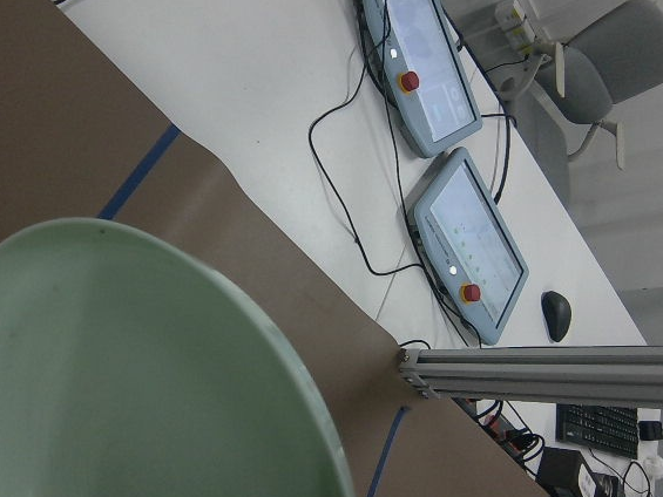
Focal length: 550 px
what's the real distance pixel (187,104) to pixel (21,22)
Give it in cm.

The segment joining pixel (187,104) and pixel (21,22) has a length of 22.4 centimeters.

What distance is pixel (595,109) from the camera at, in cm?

Pixel (595,109) sits 199.7 centimeters from the camera.

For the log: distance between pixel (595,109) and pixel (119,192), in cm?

Straight-line distance, pixel (595,109) to pixel (119,192): 197.9 centimeters.

